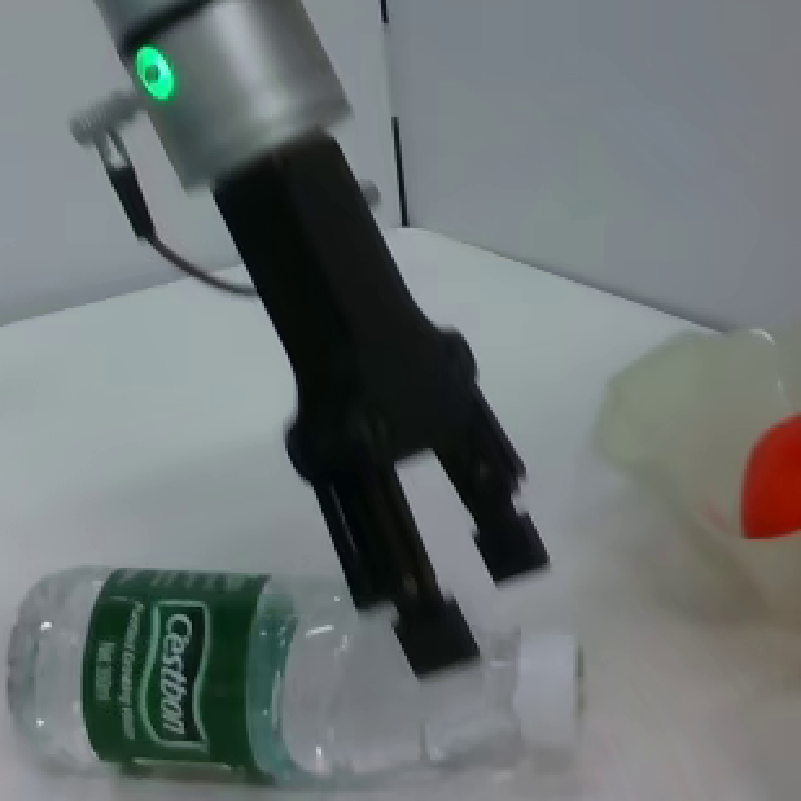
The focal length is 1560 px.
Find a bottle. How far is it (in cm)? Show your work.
Pixel: (257, 677)
Endpoints: (8, 660), (579, 705)
Apparent size = sqrt((579 - 8)**2 + (705 - 660)**2) = 573 px
Physical size ~ 17.9 cm
Distance = focal length * physical size / apparent size = 1560 * 17.9 / 573 = 48.7 cm
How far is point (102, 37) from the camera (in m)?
0.980
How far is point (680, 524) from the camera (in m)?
0.610
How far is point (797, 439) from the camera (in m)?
0.567
